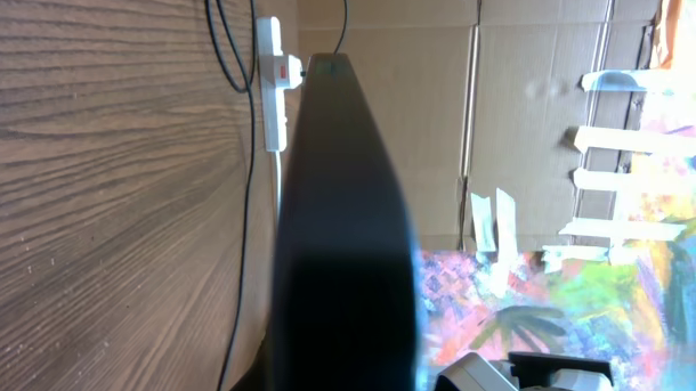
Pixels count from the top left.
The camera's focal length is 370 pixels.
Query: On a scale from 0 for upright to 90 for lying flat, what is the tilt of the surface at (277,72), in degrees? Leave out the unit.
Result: 11
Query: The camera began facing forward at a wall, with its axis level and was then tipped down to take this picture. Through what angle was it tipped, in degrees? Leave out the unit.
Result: 2
